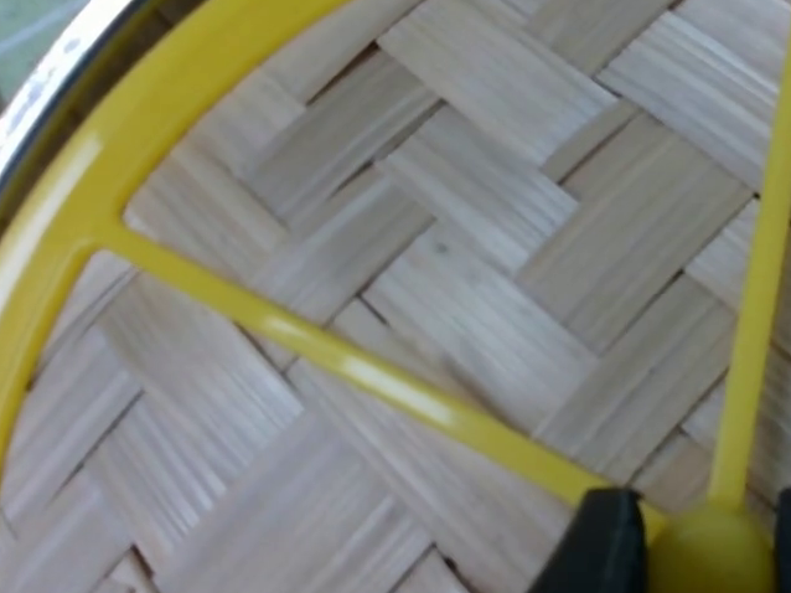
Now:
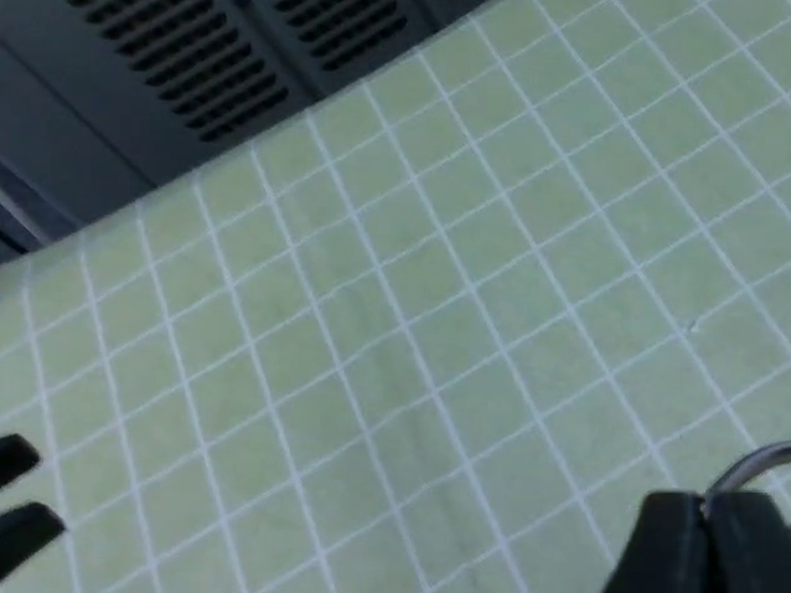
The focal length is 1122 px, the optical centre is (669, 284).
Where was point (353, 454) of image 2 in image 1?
out of view
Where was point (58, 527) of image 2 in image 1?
out of view
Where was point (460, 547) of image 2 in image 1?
out of view
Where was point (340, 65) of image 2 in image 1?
out of view
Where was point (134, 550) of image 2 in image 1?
out of view
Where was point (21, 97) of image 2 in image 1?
out of view
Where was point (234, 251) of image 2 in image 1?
out of view
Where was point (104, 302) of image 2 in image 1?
out of view
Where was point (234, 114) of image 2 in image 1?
out of view
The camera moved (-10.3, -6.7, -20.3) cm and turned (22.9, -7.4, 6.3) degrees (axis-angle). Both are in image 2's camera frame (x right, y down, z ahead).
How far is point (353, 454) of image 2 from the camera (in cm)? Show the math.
In image 1: out of view, so can't triangulate
Depth ≈ 57.8 cm
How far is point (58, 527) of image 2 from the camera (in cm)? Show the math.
In image 1: out of view, so can't triangulate
Depth ≈ 42.7 cm
